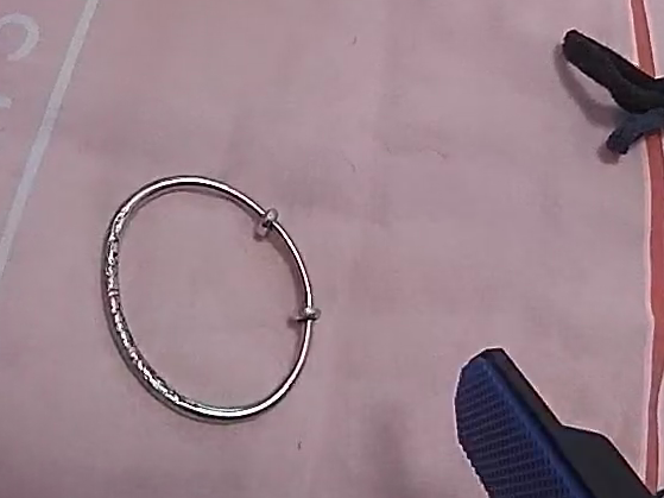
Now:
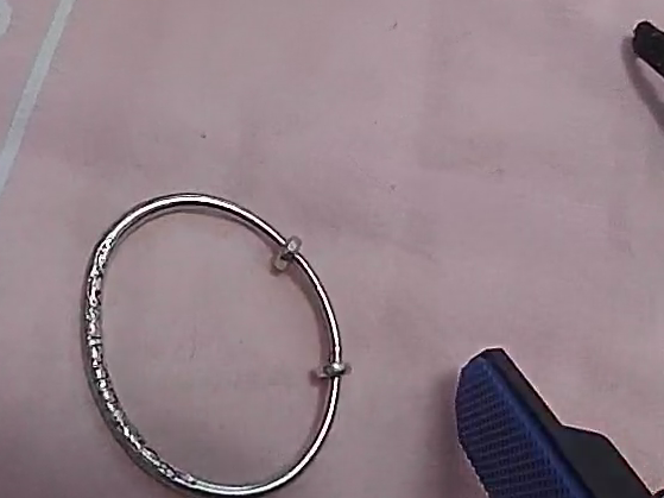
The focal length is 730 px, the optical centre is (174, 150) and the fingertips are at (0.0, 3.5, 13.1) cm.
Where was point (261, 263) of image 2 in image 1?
[246, 231]
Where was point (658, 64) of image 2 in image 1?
[584, 66]
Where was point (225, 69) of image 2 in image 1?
[215, 76]
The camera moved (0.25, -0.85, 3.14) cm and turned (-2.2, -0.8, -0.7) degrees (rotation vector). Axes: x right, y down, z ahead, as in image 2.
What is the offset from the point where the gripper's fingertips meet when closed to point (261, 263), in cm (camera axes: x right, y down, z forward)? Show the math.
Same point in image 1: (246, 231)
Lens distortion: small
With the camera's turn undone = (246, 231) rotated by (2.2, 0.8, 0.7) degrees = (255, 204)
Shift in y = 204 - 263 = -59 px
Pixels from centre = 204 - 150 = 54 px
Depth = (focal length * move down - pixels from centre * move ahead) / shift = (730 * (-0.85) - 54 * 3.14) / (-59) = (-620.5 - 169.56) / (-59) = -790.06 / (-59) = 13.4 cm
Right of the camera = (x - centre x) * depth / focal length = (261 - 174) * 13.4 / 730 = 1.6 cm
Down from the camera = (y - centre y) * depth / focal length = (263 - 150) * 13.4 / 730 = 2.1 cm
From the fingertips = (right, down, depth) - fingertips = (1.6, 2.1, 13.4) - (0.0, 3.5, 13.1) = (1.6, -1.4, 0.3) cm
Between the fingers? maybe
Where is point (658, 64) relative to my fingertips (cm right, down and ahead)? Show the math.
Same point in image 1: (584, 66)
Lens distortion: too large to triangulate
Depth by eye ~ 13.9 cm
Right of the camera ~ 11.0 cm
Down from the camera ~ -2.0 cm
From the fingertips = (right, down, depth) - fingertips = (11.0, -2.0, 13.9) - (0.0, 3.5, 13.1) = (11.0, -5.5, 0.8) cm
Between the fingers? no
